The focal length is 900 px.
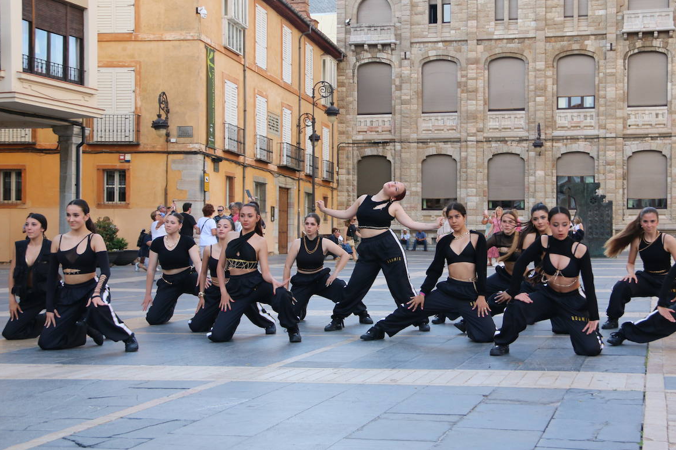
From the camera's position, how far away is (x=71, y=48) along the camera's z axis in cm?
2437

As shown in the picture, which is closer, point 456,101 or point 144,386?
point 144,386

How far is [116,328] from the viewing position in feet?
31.2

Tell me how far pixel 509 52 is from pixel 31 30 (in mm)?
26372

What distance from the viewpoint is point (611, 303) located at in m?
11.2

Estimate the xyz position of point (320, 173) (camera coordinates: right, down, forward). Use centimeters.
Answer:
(-84, -244, 4294)

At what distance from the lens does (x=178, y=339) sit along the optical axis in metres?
10.6

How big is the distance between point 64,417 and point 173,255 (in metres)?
6.02

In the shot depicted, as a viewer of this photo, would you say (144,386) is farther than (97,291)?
No

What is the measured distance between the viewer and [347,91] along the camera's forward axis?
45.8 meters

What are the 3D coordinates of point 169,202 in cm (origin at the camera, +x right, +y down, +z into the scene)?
(-561, -74, 3013)

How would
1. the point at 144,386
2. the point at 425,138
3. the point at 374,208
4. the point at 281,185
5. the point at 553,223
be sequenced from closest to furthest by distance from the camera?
the point at 144,386, the point at 553,223, the point at 374,208, the point at 281,185, the point at 425,138

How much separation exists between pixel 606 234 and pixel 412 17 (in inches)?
648

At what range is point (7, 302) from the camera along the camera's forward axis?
15640mm

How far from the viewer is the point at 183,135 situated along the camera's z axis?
29931 mm

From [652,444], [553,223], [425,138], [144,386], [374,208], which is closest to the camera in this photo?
[652,444]

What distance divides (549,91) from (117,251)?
23810 mm

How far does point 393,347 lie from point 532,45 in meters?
36.1

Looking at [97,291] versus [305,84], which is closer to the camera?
[97,291]

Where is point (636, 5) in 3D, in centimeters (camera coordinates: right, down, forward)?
(1412, -1039, 4233)

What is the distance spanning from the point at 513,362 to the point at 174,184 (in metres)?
22.9

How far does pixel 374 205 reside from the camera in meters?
10.9

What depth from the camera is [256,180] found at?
116ft
